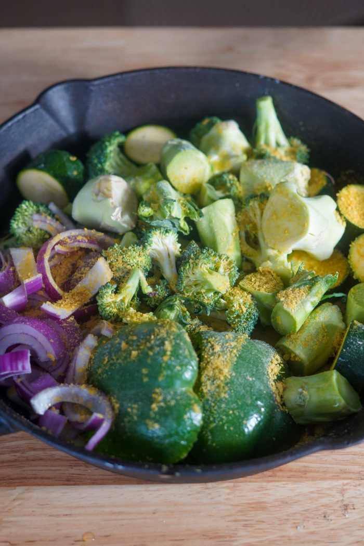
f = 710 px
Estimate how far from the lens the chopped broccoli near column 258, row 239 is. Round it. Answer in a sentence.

The chopped broccoli near column 258, row 239 sits about 53 cm away.

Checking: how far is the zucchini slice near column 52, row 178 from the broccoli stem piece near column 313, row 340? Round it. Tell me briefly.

roughly 24 cm

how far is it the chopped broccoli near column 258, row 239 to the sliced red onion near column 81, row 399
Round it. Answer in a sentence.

They're about 18 cm apart.

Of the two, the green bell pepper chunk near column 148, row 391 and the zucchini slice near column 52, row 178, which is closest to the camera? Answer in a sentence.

The green bell pepper chunk sits closer.

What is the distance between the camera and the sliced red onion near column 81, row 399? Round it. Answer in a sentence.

I'd say 44 cm.

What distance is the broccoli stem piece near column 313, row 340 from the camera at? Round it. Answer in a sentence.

The camera is 48 cm from the broccoli stem piece near column 313, row 340.

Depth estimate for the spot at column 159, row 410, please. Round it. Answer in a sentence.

It's about 42 cm away.

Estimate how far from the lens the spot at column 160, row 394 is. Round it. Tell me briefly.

About 42 cm.

